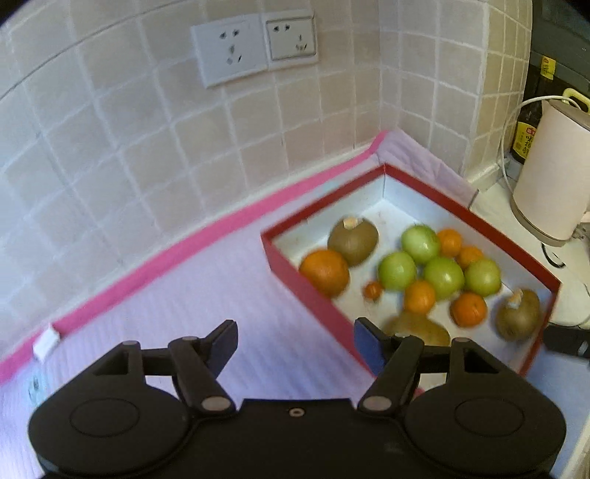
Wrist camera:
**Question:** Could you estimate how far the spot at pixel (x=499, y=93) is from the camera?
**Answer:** about 316 millimetres

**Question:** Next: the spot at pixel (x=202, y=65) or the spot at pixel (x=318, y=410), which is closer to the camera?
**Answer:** the spot at pixel (x=318, y=410)

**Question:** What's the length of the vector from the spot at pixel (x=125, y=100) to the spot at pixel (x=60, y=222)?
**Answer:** about 178 millimetres

